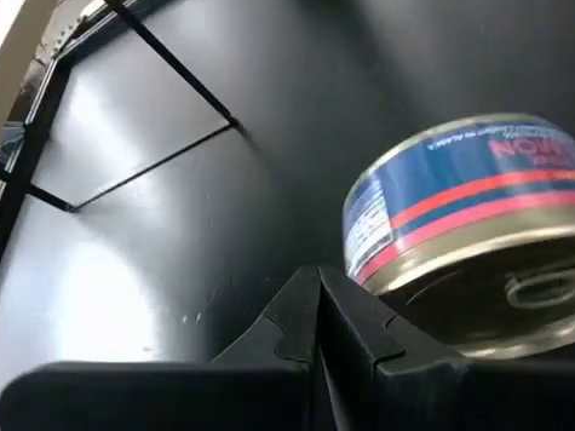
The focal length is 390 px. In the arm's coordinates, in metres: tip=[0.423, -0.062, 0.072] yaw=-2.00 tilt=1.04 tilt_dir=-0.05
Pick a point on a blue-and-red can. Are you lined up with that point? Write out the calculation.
Blue-and-red can: pixel (506, 247)
Going straight down, the gripper lands at: (407, 347)
Offset right in the image ≈ 0.047 m
Offset up in the image ≈ -0.005 m, ignoring height (the point only appears above the landing spot because of the viewpoint)
Image right, in the arm's axes = (cos(yaw), sin(yaw)) = (cos(-2.00), sin(-2.00)) = (-0.416, -0.909)
Image up, in the arm's axes = (-sin(yaw), cos(yaw)) = (0.909, -0.416)
Move = offset right · image right + offset up · image up = 0.047 · (-0.416, -0.909) + (-0.005) · (0.909, -0.416) = (-0.024, -0.041) m
Goal = tip + move = (0.423, -0.062) + (-0.024, -0.041) = (0.399, -0.103) m
Distance to move = √((-0.024)² + (-0.041)²) = 0.048 m
Lined up (within 0.02 m)? 0.048 ≥ 0.02, so no
